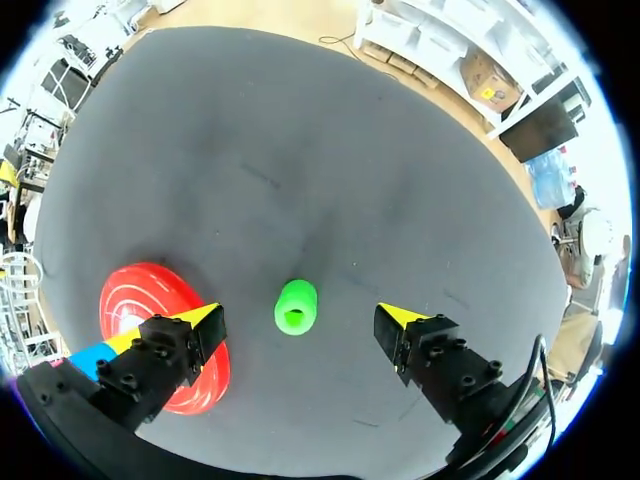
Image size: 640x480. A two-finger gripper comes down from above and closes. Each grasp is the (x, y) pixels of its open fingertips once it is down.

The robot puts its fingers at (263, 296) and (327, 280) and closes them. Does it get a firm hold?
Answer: Yes

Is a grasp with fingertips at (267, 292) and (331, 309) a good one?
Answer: Yes

